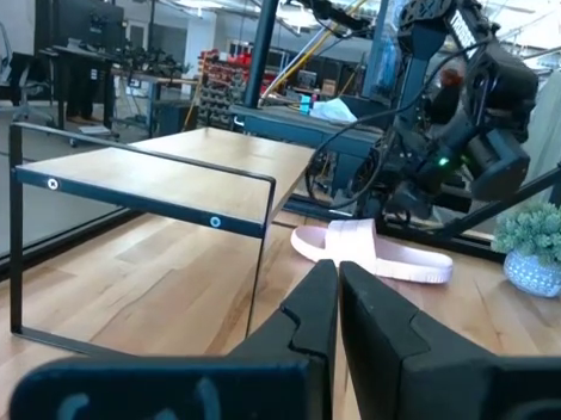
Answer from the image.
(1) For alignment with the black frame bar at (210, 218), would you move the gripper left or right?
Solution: left
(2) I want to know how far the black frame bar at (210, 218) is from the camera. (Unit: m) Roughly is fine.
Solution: 0.29 metres
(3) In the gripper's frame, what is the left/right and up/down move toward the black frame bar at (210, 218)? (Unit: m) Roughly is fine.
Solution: left by 0.08 metres, down by 0.05 metres
